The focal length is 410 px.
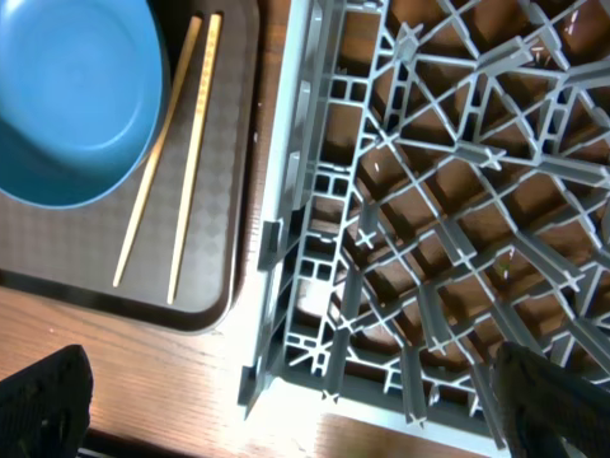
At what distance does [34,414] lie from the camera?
76 mm

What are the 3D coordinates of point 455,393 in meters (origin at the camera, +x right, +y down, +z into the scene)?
(0.122, 0.134, 0.342)

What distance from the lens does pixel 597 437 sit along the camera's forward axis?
0.214 feet

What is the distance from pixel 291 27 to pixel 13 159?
27.6 cm

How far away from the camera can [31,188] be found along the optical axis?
1.062 feet

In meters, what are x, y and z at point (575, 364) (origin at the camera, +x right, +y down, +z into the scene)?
(0.199, 0.100, 0.314)

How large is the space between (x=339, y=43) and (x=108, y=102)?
0.19 metres

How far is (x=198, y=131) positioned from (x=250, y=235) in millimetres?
94

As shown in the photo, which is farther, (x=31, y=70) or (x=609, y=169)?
(x=31, y=70)

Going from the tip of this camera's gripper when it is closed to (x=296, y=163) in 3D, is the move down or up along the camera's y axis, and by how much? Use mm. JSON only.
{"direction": "up", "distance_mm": 74}

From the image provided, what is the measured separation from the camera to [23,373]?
0.248ft

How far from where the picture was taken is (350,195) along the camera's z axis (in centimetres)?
30.5

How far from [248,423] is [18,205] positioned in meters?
0.30

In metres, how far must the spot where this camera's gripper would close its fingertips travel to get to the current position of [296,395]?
0.26

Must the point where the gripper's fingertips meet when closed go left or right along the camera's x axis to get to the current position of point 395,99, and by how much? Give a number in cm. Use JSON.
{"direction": "right", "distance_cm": 6.8}

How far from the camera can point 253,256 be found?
0.35m

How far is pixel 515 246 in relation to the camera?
288 millimetres

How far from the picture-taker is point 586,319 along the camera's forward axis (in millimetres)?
299

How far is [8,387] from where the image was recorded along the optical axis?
0.231ft

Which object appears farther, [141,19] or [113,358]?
[113,358]

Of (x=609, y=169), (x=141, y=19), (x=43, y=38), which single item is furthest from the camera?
(x=43, y=38)

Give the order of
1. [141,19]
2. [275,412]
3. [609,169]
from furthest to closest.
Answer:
[275,412]
[141,19]
[609,169]

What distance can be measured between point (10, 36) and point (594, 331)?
491mm

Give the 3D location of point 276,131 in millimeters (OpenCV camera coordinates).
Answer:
(-15, -51, 217)

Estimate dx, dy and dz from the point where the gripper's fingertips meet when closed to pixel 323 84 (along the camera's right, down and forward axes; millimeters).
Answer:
(17, -129, 178)

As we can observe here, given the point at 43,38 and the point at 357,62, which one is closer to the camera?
the point at 357,62

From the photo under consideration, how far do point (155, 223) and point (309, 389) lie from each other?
0.19 meters
